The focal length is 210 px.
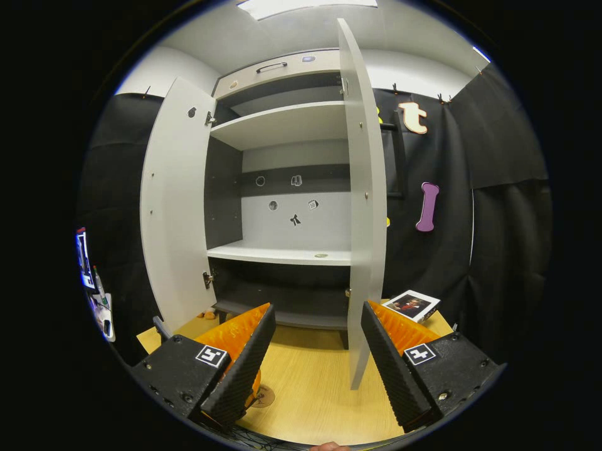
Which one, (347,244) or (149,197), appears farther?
(347,244)

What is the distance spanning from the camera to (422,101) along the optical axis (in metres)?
0.790

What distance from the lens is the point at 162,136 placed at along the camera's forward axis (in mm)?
397

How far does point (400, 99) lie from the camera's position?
80.0 centimetres

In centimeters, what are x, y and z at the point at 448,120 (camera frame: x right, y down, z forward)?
(87.6, -74.1, 79.3)

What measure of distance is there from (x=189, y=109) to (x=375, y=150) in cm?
61.2

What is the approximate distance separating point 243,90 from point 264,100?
0.335 ft

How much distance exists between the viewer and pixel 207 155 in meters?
0.604

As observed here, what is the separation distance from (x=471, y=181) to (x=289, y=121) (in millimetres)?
1081

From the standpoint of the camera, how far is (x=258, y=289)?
776 mm

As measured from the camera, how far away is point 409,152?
0.827 meters

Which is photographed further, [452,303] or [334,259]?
[452,303]

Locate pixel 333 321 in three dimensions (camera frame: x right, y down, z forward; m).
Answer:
(0.093, 0.325, 0.529)

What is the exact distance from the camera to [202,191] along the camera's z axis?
2.001 ft

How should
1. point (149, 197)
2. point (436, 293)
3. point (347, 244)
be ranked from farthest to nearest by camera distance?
point (436, 293)
point (347, 244)
point (149, 197)

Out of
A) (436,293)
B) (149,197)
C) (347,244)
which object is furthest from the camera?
(436,293)

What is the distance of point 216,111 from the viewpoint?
0.569m

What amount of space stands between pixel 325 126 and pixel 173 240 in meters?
0.617

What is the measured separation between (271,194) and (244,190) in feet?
0.460

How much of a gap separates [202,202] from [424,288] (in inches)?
46.65

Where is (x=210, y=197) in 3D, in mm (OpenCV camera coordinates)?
(-325, -114, 657)

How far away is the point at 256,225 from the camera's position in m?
0.849

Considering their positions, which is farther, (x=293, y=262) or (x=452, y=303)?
(x=452, y=303)
